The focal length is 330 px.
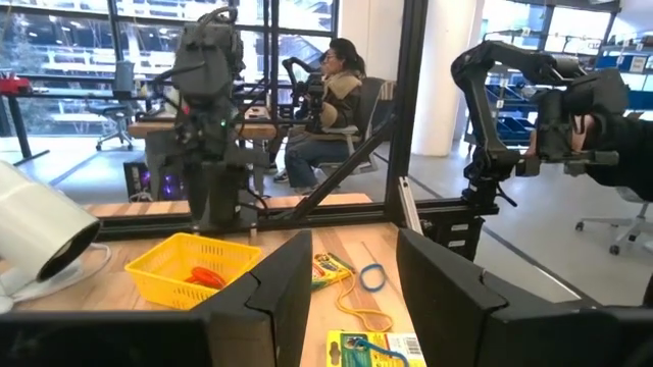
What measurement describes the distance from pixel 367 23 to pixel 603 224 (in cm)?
316.8

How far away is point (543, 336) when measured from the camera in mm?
45

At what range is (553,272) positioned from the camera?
2.044 m

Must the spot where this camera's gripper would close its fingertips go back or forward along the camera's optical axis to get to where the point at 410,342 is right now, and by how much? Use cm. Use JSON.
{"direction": "forward", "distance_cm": 29.0}

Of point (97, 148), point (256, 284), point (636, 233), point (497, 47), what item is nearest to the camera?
point (256, 284)

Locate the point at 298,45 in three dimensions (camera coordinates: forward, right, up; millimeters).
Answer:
(3803, -349, 1632)

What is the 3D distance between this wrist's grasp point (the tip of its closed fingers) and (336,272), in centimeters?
43.6

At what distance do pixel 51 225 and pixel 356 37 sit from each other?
13.376 ft

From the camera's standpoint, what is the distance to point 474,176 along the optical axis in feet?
2.617

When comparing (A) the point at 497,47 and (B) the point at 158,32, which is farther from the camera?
(B) the point at 158,32

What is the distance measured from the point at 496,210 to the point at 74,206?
844 millimetres

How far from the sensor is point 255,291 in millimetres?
65

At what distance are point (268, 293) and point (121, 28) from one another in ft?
14.717

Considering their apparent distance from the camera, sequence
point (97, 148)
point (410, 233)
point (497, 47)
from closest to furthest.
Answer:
point (410, 233) < point (497, 47) < point (97, 148)

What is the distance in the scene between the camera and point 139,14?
3.538 metres

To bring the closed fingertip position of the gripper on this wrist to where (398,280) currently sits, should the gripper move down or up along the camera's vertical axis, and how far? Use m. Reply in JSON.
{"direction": "down", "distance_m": 0.134}

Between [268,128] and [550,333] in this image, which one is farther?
[268,128]

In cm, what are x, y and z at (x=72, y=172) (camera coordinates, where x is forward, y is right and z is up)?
(330.3, -258.3, 14.0)

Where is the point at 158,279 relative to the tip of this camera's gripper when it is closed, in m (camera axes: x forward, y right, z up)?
(0.314, -0.229, -0.101)

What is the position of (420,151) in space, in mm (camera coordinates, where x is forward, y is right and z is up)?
(4218, 1176, 451)

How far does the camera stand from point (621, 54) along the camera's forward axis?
4.330 m

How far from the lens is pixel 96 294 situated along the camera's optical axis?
47.1 centimetres

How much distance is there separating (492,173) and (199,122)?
0.647 metres

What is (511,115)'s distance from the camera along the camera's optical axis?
167.18 inches

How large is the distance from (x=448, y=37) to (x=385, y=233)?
12.521 feet

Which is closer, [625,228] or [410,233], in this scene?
[410,233]

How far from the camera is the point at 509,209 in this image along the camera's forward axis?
9.711 ft
